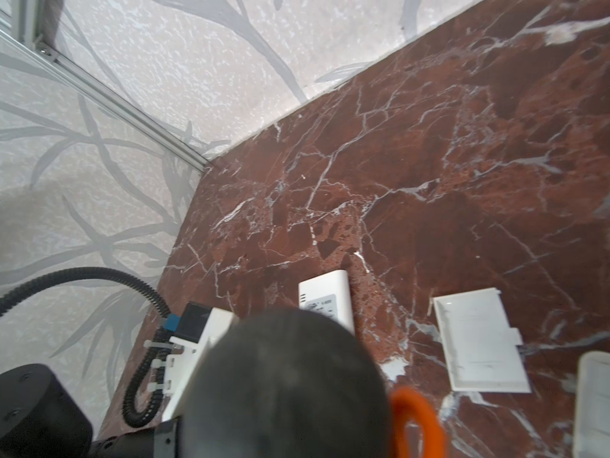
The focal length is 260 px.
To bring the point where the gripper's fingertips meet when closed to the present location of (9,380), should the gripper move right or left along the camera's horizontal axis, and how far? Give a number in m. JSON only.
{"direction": "left", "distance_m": 0.184}

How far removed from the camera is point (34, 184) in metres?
0.50

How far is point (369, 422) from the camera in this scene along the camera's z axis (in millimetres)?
61

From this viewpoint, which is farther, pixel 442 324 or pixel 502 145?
pixel 502 145

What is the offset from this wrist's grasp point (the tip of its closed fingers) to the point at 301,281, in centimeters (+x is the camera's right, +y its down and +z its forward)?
(-0.1, 0.6, 20.4)

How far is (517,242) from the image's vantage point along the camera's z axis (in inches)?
7.22

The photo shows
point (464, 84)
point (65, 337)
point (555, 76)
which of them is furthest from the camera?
point (65, 337)

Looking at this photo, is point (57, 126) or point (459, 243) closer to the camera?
point (459, 243)

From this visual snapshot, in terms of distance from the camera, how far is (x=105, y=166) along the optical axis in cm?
58.8

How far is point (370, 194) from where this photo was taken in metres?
0.29

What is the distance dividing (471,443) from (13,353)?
2.325 feet

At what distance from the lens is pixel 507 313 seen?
0.17 m

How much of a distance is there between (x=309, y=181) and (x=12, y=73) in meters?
0.64

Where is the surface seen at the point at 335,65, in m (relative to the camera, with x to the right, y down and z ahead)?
(0.051, -0.258, 0.438)

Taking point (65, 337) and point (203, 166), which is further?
point (203, 166)

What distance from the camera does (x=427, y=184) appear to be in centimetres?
24.6

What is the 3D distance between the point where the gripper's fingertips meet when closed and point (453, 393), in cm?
13.5

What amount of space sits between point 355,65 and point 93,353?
744mm

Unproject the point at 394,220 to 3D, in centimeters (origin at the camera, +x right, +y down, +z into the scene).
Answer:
(8.6, -0.7, 25.2)

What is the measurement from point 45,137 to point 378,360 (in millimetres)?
726

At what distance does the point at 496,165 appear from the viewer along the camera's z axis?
21.3 cm

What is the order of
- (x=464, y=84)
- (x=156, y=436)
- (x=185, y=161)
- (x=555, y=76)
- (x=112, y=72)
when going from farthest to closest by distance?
(x=185, y=161), (x=112, y=72), (x=464, y=84), (x=555, y=76), (x=156, y=436)

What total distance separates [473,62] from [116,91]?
70.1 cm

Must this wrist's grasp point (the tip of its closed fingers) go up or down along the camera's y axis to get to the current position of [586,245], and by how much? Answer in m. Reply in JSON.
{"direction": "up", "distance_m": 0.042}

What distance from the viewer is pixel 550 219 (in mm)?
177

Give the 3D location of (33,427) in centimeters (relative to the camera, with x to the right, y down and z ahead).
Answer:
(-15.4, 10.5, 13.9)

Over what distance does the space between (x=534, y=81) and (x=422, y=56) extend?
0.14m
